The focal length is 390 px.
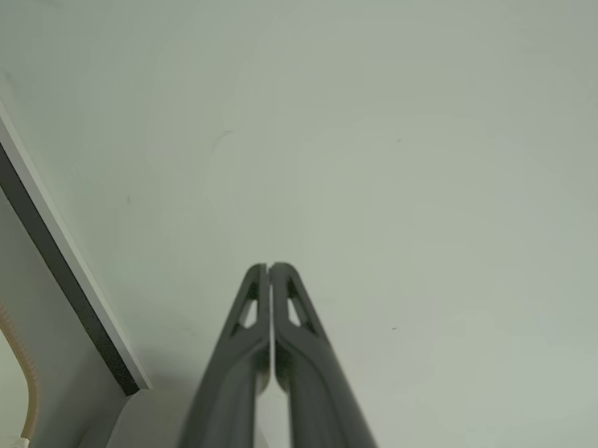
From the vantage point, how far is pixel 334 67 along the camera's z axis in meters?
0.520

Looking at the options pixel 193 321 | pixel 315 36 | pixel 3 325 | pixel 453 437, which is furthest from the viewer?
pixel 453 437

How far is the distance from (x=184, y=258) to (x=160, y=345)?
9.13 inches

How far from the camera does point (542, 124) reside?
1.823 feet

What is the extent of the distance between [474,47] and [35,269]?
2.432 ft

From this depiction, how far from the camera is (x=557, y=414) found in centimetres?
84.3

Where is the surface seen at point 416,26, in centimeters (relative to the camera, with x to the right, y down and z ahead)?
(14.1, -23.9, 49.8)

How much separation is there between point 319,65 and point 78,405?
2.366 ft

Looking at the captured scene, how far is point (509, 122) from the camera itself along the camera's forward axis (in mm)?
555

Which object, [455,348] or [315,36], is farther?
[455,348]

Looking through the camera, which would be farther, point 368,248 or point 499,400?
point 499,400

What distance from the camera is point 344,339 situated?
750 mm

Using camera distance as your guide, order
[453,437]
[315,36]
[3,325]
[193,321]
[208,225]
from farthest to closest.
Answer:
[453,437] > [193,321] > [208,225] > [315,36] > [3,325]

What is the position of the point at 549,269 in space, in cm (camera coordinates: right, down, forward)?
(40.6, 7.4, 66.9)

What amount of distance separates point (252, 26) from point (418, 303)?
0.519 metres

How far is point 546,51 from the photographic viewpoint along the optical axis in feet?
1.677

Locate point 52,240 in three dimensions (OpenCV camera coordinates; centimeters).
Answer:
(-42.4, 2.8, 63.8)

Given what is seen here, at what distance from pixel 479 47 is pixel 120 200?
0.545m

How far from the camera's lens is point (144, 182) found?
1.943 ft

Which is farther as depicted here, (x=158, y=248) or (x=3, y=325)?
(x=158, y=248)

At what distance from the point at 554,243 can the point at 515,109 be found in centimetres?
23.5

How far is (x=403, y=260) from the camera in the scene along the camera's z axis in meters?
0.666

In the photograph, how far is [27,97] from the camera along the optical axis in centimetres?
52.6
